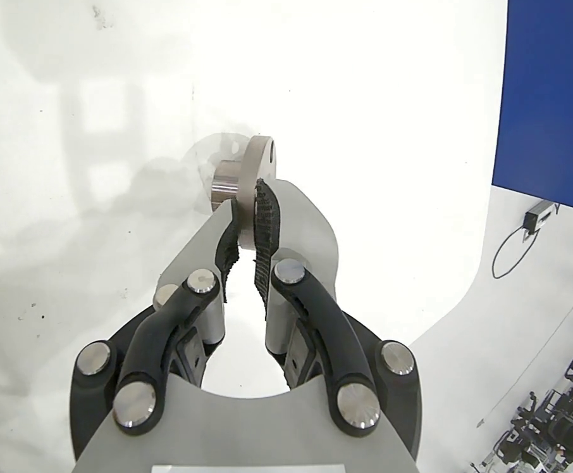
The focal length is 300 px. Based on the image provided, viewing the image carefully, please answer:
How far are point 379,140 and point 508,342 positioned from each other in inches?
130.69

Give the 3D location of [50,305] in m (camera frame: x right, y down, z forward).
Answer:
(-0.114, 0.034, 0.138)

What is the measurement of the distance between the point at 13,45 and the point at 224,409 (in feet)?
0.453

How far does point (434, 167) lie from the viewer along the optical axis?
0.824 feet

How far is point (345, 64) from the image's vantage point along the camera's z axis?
0.167m

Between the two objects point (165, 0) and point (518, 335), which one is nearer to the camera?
point (165, 0)

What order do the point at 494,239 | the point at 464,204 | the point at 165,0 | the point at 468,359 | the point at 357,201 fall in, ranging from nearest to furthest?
the point at 165,0 < the point at 357,201 < the point at 464,204 < the point at 494,239 < the point at 468,359

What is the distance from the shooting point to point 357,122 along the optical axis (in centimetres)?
18.9

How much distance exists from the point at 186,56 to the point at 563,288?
155.77 inches

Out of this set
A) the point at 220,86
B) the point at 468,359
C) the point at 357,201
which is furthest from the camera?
the point at 468,359

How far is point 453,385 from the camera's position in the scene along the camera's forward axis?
2523 mm

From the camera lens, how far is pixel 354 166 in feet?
0.668

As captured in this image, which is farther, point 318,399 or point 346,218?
point 346,218

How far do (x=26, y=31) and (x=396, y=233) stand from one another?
0.258 m

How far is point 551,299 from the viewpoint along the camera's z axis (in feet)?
9.706

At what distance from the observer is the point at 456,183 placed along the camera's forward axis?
27.8 cm

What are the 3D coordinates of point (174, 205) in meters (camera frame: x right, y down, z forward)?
(-0.060, -0.015, 0.150)

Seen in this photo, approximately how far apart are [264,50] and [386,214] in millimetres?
154

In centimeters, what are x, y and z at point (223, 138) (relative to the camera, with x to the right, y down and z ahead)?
(-3.5, -4.9, 14.9)

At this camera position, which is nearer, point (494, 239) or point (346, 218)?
point (346, 218)

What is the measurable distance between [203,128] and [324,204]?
0.094 metres

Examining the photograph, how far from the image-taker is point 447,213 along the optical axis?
11.41 inches

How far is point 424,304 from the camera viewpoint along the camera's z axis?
1.108 feet
